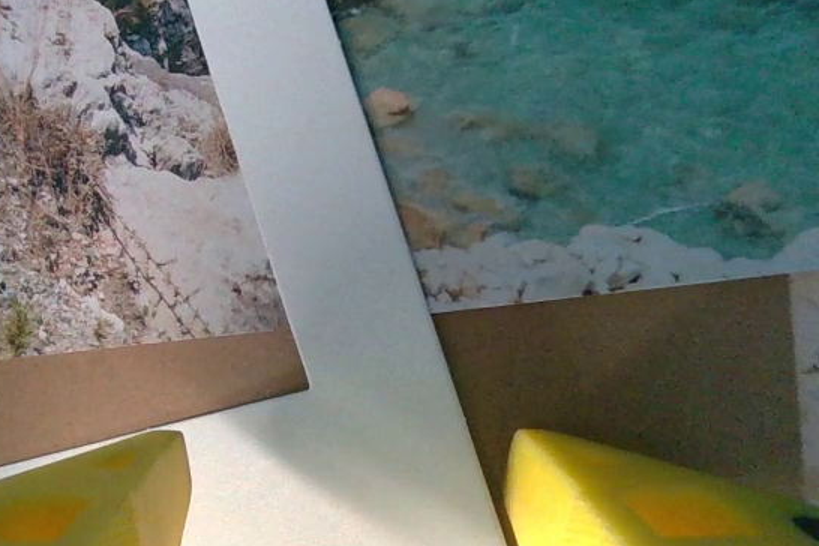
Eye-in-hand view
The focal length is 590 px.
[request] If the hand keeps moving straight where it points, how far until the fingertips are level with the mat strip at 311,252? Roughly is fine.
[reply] Close to 0.02 meters.
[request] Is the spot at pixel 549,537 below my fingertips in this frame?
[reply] Yes.
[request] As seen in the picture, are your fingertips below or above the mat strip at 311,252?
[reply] The fingertips appear below the mat strip at 311,252 in the picture.
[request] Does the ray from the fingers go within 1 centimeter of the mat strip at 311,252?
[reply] no
